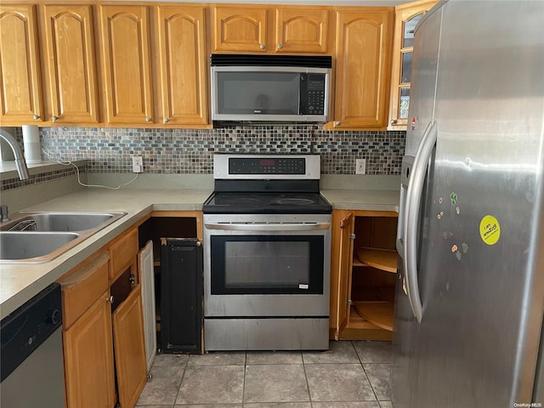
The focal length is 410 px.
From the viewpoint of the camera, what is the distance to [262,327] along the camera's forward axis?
239cm

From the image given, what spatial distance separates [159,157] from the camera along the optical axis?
2824 millimetres

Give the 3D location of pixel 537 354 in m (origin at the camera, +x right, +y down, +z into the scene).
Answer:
(0.57, 0.32, 0.88)

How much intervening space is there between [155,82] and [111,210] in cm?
87

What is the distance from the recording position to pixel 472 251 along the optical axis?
3.48 ft

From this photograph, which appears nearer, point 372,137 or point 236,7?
point 236,7

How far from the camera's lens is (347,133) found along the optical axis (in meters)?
2.83

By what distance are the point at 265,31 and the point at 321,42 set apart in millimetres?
344

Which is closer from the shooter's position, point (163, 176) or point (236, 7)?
point (236, 7)

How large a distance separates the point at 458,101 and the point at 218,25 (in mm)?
1703

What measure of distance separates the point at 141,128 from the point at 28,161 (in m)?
0.72

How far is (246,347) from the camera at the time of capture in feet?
7.91

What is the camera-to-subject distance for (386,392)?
6.81 ft

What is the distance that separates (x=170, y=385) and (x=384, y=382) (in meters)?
1.12

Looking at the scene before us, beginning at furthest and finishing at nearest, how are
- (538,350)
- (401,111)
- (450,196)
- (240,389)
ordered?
(401,111) > (240,389) > (450,196) > (538,350)

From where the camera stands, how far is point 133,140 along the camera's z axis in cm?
280

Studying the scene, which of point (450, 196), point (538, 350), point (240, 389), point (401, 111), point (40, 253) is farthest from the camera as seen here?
point (401, 111)

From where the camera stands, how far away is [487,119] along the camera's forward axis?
989 mm

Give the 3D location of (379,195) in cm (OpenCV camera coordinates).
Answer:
(69, -5, 262)

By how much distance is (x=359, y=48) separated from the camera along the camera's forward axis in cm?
247

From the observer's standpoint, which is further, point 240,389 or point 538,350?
point 240,389

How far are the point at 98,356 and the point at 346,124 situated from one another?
6.09ft

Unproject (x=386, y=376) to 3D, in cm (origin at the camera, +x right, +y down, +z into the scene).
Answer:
(62, 93, 221)
